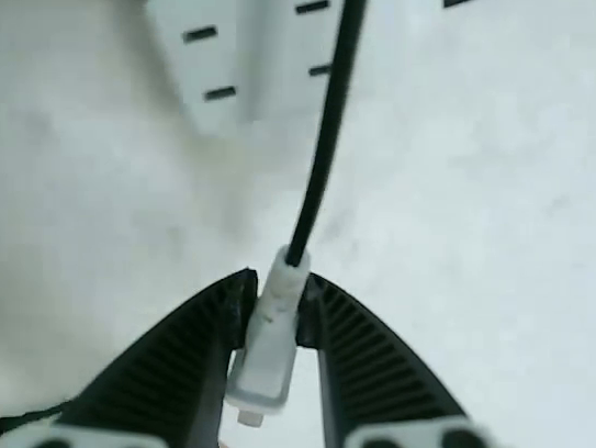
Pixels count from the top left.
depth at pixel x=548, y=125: 125 millimeters.
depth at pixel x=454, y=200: 139 millimeters.
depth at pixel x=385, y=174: 136 millimeters.
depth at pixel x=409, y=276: 156 millimeters.
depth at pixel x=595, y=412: 188 millimeters.
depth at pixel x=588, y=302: 157 millimeters.
